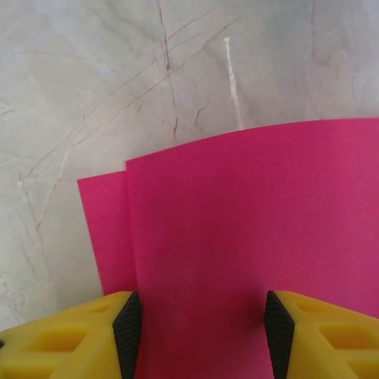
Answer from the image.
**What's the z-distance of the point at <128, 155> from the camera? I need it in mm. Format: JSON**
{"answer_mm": 106}

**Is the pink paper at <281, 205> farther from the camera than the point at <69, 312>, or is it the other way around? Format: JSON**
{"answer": "pink paper at <281, 205>"}

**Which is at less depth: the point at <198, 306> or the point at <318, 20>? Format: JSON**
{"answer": "point at <198, 306>"}

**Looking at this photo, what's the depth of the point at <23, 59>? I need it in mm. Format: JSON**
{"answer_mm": 96}

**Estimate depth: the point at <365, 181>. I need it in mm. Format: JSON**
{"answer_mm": 137}

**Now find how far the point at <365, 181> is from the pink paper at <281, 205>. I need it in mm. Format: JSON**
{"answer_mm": 47}

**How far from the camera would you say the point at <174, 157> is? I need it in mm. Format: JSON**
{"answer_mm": 109}

